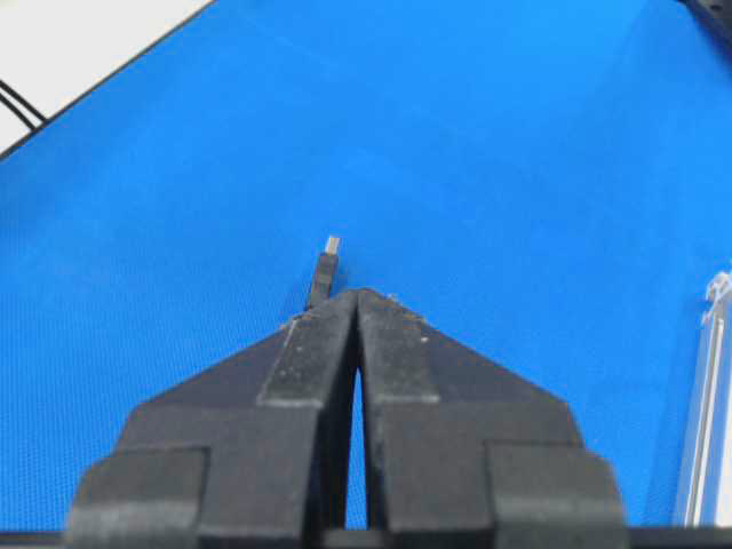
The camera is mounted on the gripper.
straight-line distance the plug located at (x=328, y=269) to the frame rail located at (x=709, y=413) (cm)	15.5
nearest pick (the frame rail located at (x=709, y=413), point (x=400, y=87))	frame rail located at (x=709, y=413)
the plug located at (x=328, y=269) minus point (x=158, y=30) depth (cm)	-9.3
